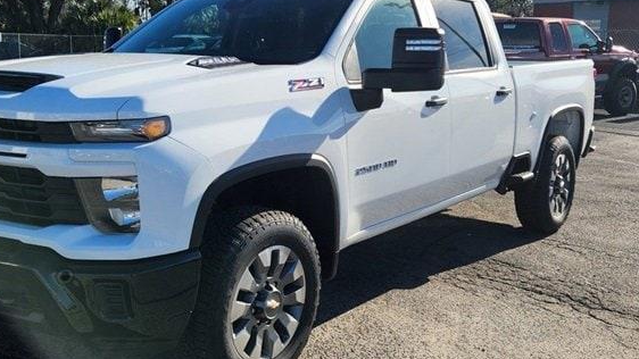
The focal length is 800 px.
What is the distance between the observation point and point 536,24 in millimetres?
14019

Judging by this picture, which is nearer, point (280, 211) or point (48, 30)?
point (280, 211)

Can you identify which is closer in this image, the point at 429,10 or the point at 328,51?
the point at 328,51

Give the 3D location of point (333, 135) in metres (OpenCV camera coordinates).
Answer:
(0.07, -0.22, 3.99)

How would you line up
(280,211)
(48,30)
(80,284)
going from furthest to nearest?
(48,30) → (280,211) → (80,284)

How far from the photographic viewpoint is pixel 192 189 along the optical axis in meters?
3.23

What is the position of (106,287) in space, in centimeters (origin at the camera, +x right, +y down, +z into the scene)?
(-82, 42, 306)

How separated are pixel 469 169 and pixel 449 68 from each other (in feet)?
2.26

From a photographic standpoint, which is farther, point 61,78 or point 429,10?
point 429,10

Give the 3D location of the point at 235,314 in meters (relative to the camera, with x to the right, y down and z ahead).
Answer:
(-0.37, 0.59, 3.53)

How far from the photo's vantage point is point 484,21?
5788mm

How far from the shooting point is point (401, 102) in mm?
4501

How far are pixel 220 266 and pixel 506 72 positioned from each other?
319 cm

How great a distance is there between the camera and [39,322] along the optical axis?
3.15m

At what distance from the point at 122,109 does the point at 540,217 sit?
425 centimetres

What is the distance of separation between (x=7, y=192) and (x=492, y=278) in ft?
11.1

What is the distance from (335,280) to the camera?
5411 millimetres

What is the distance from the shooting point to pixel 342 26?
4291mm

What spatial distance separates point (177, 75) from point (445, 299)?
2.42 metres

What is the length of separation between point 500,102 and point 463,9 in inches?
27.5

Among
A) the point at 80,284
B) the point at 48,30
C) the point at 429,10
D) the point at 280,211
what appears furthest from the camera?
the point at 48,30

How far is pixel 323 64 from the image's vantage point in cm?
406

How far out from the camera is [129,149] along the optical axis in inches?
122
